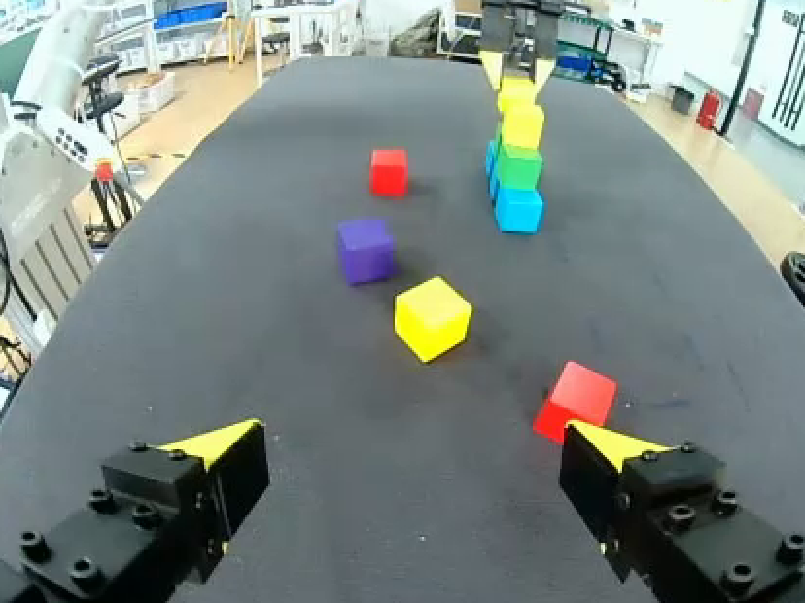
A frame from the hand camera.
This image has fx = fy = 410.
In a depth image where larger numbers mean farther from the camera, which would have the larger value, the red cube near x=582, y=395 or the blue cube near x=518, y=209? the blue cube
After mirroring the image left-to-right, is the red cube near x=582, y=395 on the right or left side? left
A box must be placed so both the red cube near x=582, y=395 and the purple cube near x=366, y=244 are to its left in the image. Which one should it sit just beside, the red cube near x=582, y=395 or the purple cube near x=366, y=244? the red cube
If the green cube near x=518, y=166 were turned to face toward the purple cube near x=366, y=244, which way would it face in the image, left or right? left
